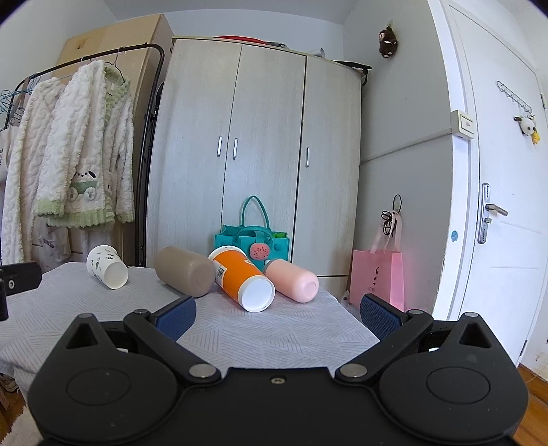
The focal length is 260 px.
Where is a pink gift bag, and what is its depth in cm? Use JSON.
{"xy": [377, 271], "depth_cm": 100.9}
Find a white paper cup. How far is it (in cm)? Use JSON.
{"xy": [103, 262], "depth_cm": 37.1}
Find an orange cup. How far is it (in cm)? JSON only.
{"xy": [242, 281], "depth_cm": 38.2}
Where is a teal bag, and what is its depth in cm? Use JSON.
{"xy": [242, 236], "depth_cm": 105.0}
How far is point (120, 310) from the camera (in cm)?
31.0
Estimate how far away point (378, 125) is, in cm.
113.0
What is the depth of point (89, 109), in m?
0.610
